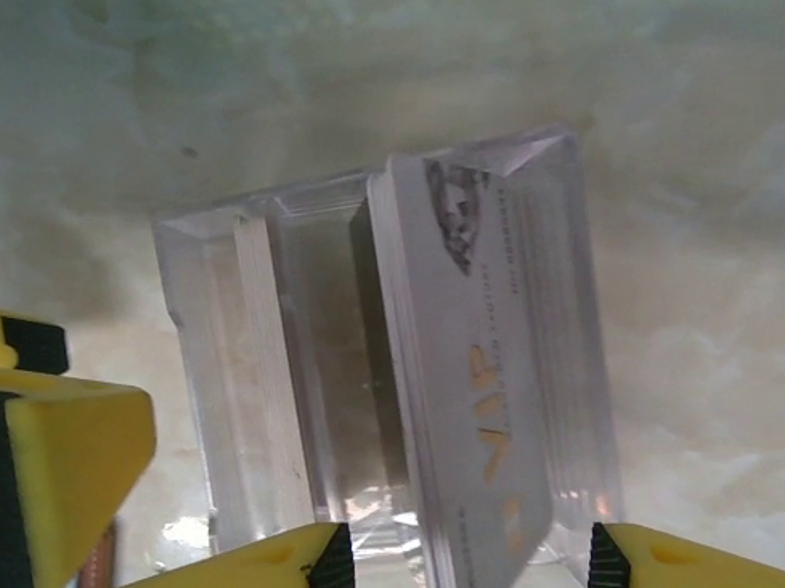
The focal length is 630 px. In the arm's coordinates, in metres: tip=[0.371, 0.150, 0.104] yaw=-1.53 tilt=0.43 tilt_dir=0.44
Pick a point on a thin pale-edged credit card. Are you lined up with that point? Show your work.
Thin pale-edged credit card: pixel (442, 216)
Spot straight below the gripper: (501, 482)
Error right in the picture: about -0.012 m
Error up in the picture: about 0.053 m
Picture right, in the arm's axes = (cos(yaw), sin(yaw)) = (cos(-1.53), sin(-1.53)) = (0.041, -0.999)
Picture up, in the arm's axes = (-sin(yaw), cos(yaw)) = (0.999, 0.041)
Move = error right * picture right + error up * picture up = -0.012 * (0.041, -0.999) + 0.053 * (0.999, 0.041) = (0.052, 0.014) m
New position = tip + move = (0.371, 0.150) + (0.052, 0.014) = (0.423, 0.164) m
Length of the move = sqrt(0.052^2 + 0.014^2) = 0.054 m
Lined up (within 0.02 m)? 0.054 >= 0.02, so no
